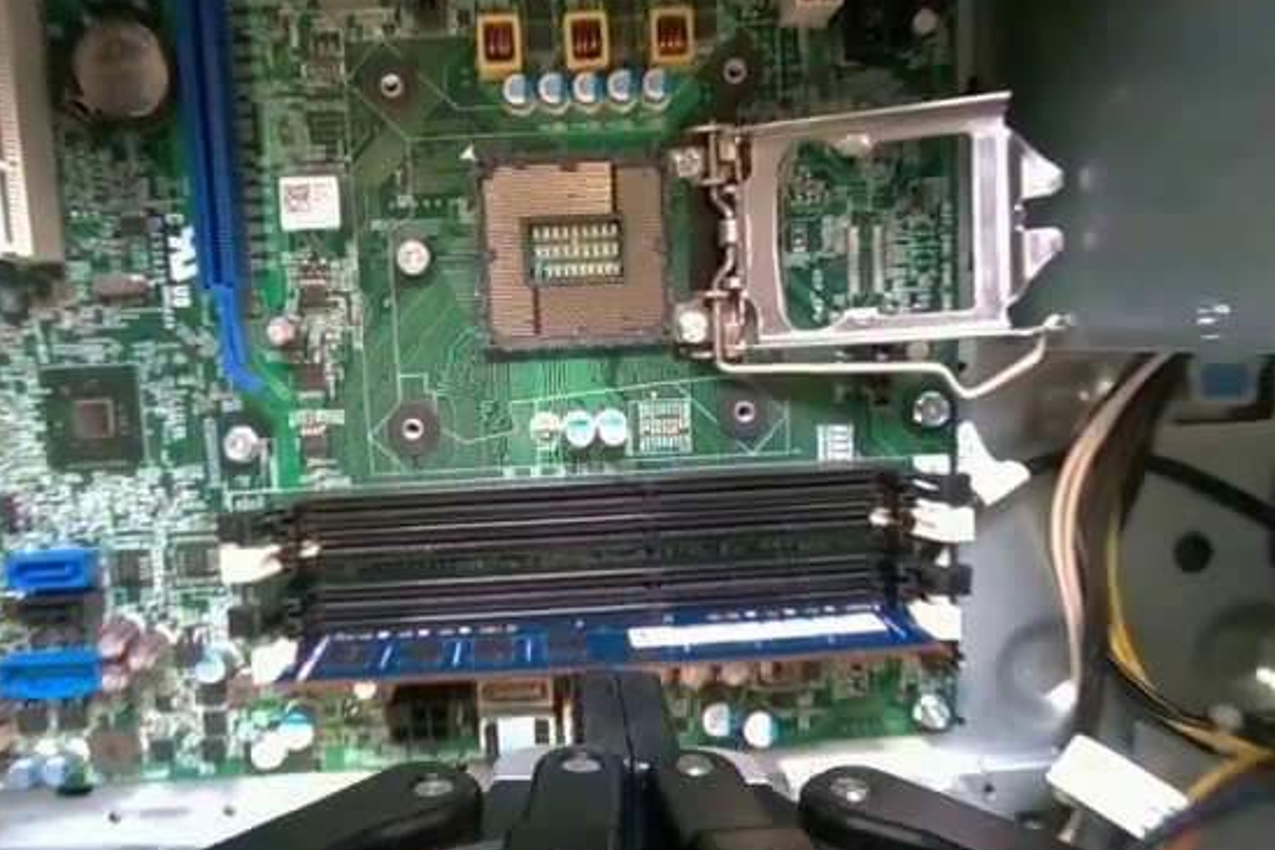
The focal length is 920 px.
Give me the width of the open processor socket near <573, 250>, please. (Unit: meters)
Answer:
0.039
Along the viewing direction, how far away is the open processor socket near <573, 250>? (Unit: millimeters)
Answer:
204
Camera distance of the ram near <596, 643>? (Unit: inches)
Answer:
7.7
